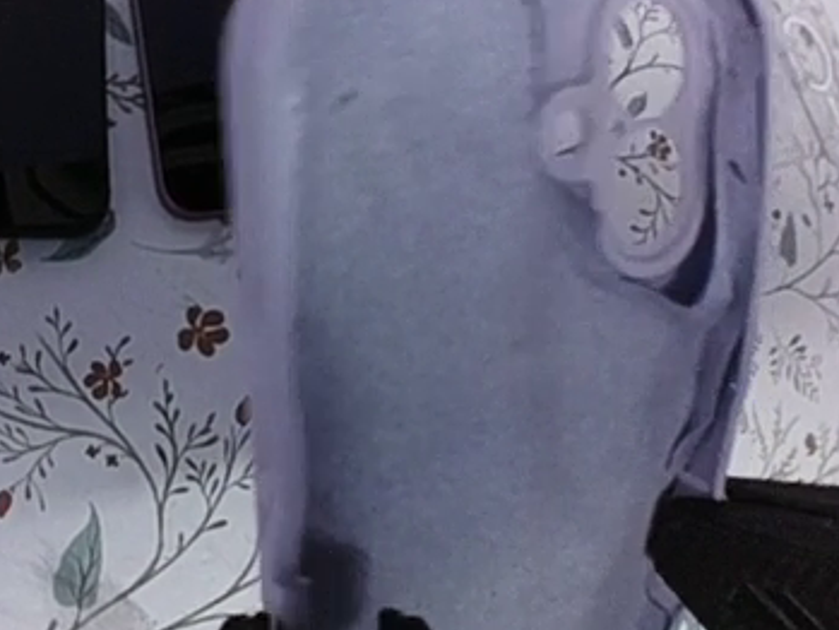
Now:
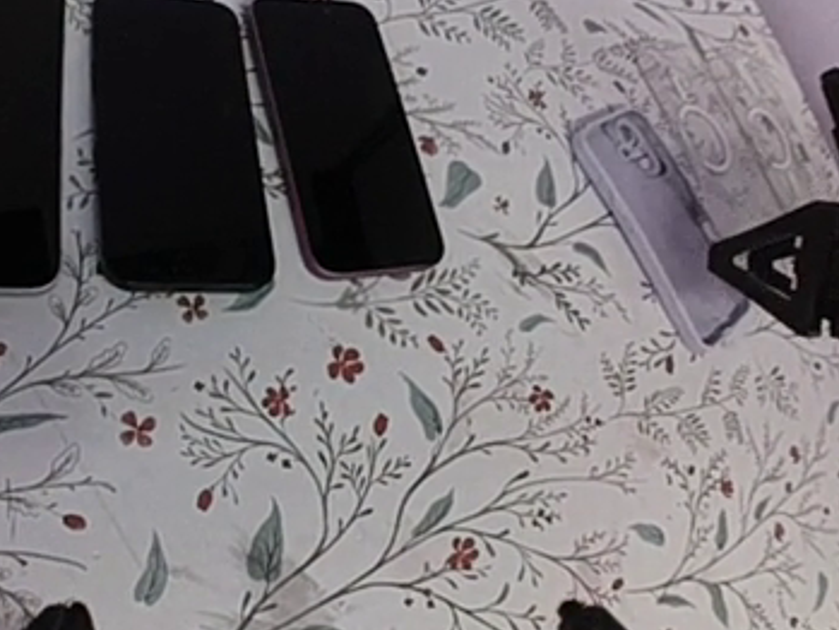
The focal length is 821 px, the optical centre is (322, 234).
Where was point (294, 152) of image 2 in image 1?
[154, 56]
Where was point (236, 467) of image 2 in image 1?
[45, 463]
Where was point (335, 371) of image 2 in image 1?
[188, 340]
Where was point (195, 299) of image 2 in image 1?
[7, 246]
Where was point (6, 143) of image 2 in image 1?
out of view
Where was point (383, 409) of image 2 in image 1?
[250, 391]
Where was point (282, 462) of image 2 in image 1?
[106, 458]
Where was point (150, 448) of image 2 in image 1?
out of view
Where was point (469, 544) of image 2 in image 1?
hidden
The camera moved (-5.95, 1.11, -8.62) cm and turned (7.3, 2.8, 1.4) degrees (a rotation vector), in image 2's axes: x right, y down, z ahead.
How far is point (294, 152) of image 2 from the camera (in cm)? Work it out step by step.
Match in image 1: (154, 56)
Lens distortion: small
Corrected for the turn = (154, 56) rotated by (-7.3, -2.8, -1.4) degrees = (112, 166)
Shift in x = 112 - 294 = -182 px
Pixels from centre = 112 - 322 = -210 px
Depth = (focal length × move right - pixels from centre × move ahead) / shift = (821 × (-5.95) - (-210) × (-8.62)) / (-182) = (-4884.95 - 1810.2) / (-182) = -6695.15 / (-182) = 36.8 cm
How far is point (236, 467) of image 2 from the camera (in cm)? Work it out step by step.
Match in image 1: (45, 463)
Lens distortion: too large to triangulate
Depth by eye ≈ 30.1 cm
